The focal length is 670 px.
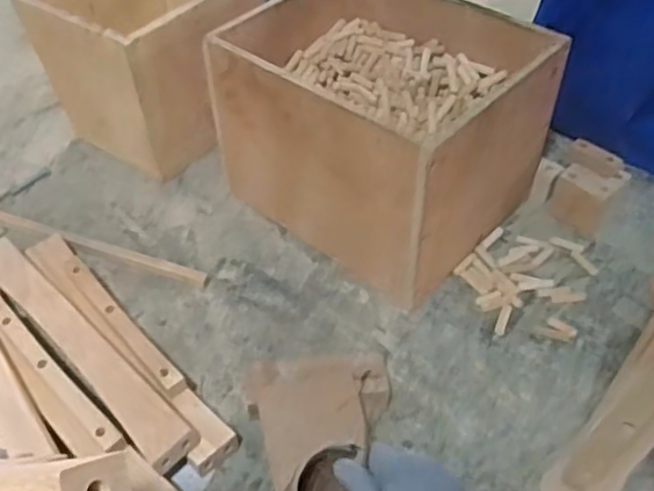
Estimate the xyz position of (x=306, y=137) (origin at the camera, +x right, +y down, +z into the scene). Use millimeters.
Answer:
(-22, -118, 732)

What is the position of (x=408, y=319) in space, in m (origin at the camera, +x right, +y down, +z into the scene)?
(0.094, 0.085, 0.781)

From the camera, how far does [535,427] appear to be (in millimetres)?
686

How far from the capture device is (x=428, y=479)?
48.4 cm

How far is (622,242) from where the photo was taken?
0.85 metres

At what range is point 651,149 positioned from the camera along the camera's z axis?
93.2 centimetres

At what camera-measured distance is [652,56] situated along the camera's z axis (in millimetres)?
848

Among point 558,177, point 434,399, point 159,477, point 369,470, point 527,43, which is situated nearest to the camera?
point 369,470

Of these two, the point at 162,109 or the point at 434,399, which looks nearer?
the point at 434,399

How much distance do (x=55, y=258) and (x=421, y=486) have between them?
53.2 centimetres

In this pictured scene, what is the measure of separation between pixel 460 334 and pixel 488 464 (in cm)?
15.5

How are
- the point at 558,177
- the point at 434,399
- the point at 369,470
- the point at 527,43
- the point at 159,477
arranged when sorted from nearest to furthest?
the point at 369,470, the point at 159,477, the point at 434,399, the point at 527,43, the point at 558,177

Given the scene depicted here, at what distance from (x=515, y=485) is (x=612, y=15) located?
0.59 meters

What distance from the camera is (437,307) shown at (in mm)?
794

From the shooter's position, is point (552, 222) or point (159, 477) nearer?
point (159, 477)

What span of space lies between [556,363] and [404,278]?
185 millimetres

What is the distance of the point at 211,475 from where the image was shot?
652 millimetres

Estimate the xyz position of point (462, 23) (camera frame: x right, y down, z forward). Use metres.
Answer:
(0.168, -0.276, 0.838)

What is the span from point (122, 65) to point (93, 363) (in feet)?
1.17

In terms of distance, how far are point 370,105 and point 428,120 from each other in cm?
7.8

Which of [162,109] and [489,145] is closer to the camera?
[489,145]

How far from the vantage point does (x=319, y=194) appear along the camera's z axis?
770 millimetres

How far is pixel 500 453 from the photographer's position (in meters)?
0.67
